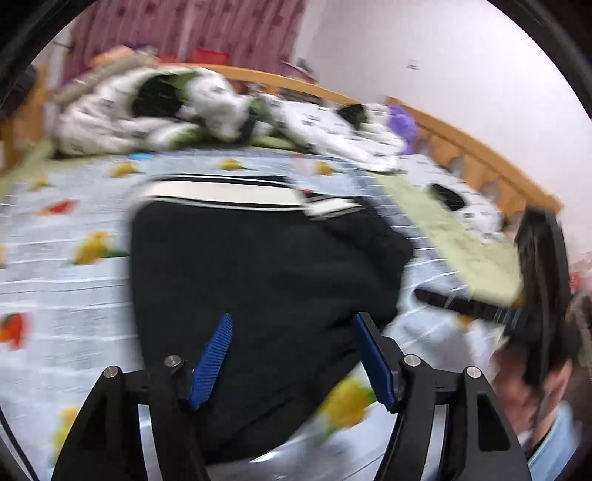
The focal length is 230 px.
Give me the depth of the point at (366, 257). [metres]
0.314 metres.
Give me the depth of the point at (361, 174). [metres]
0.588 metres.
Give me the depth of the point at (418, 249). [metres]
0.409 metres.
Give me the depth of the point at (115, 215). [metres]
0.268 metres.
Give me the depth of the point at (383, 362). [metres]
0.073 metres.
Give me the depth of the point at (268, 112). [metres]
0.611 metres.
